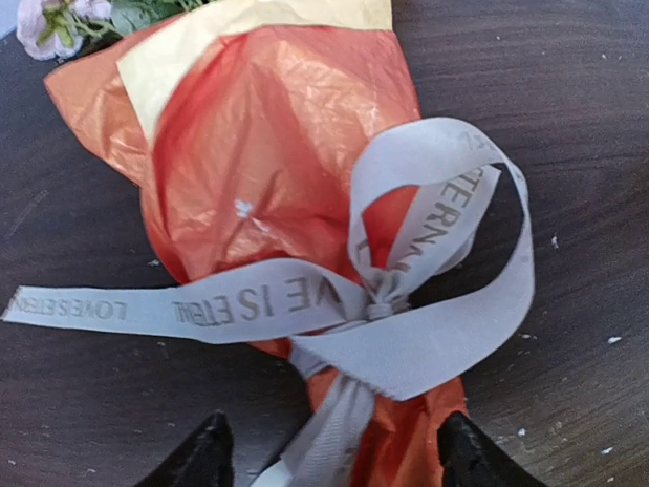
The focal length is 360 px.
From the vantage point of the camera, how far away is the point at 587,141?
0.609 ft

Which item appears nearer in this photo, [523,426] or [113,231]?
[523,426]

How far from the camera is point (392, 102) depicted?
137 mm

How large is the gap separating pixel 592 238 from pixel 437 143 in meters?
0.129

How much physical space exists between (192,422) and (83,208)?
15.4 centimetres

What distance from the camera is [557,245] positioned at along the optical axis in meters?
0.169

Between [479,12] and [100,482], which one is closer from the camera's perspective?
[100,482]

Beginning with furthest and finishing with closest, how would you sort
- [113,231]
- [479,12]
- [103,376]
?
[479,12] > [113,231] > [103,376]

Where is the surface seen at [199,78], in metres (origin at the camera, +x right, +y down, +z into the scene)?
(-0.051, -0.067, 0.128)

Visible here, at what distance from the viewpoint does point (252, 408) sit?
0.519ft

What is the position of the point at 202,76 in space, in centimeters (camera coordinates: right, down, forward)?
(-5.0, -6.8, 12.8)

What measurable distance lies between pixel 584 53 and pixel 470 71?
0.409 feet

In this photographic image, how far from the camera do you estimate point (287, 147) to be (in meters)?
0.122

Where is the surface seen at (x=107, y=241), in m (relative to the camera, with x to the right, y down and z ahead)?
(-0.134, -0.001, 0.191)

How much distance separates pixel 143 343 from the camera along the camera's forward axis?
17.2 centimetres

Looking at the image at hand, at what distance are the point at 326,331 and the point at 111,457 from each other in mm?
163

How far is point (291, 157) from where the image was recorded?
12.1 cm

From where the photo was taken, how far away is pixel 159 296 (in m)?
0.178

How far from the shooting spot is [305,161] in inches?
4.83

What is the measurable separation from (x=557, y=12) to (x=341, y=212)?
0.305 m

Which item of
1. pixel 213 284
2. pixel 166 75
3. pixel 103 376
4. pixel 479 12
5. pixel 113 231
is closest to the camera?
pixel 213 284

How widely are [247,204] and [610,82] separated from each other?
0.292m
